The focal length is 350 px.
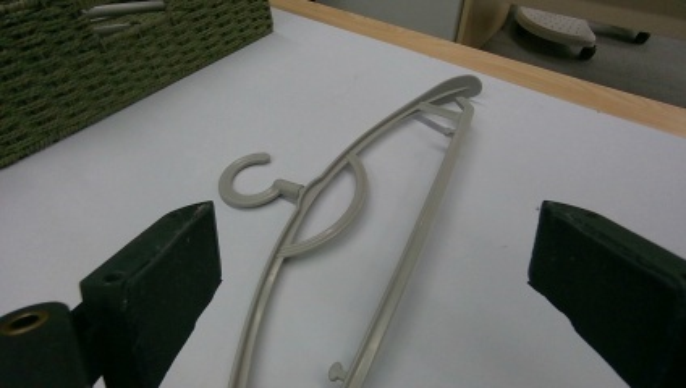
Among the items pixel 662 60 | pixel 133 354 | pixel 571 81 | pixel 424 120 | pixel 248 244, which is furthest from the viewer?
pixel 662 60

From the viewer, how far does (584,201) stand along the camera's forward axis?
11.29 inches

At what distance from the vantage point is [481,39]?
1.628 meters

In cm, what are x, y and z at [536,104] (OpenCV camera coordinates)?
(20.9, -9.6, 37.7)

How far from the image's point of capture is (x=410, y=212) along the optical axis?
0.937 ft

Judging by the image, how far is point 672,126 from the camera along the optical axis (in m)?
0.374

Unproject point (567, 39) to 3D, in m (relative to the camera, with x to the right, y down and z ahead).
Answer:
(0.986, -0.677, 1.531)

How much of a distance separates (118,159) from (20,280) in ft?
0.431

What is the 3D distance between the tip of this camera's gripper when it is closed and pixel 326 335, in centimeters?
13.9

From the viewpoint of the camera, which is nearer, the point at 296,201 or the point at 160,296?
the point at 160,296

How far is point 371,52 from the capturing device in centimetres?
46.2

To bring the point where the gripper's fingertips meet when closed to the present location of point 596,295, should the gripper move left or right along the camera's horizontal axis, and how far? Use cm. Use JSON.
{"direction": "right", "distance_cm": 4.7}

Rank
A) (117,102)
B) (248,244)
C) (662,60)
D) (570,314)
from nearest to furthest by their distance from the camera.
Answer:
(570,314) → (248,244) → (117,102) → (662,60)

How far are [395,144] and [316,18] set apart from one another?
0.342 metres

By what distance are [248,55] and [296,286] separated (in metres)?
0.352

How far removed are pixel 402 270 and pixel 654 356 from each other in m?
0.160

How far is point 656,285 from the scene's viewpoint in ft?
0.209

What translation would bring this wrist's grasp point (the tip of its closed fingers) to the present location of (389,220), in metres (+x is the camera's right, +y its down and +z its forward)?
(0.028, 0.015, 0.168)

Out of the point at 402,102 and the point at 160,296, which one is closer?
the point at 160,296

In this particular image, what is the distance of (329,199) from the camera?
0.297 metres

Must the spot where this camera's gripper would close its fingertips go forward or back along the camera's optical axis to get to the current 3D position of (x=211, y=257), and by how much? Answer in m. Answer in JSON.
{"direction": "back", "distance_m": 0.024}

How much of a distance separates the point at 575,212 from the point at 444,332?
6.30 inches

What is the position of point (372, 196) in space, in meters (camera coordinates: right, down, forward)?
(0.026, 0.002, 0.298)

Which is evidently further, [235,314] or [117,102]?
[117,102]

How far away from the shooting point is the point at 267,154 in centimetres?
33.1

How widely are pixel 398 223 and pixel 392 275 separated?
0.198 ft

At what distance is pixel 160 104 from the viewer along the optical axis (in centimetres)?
40.2
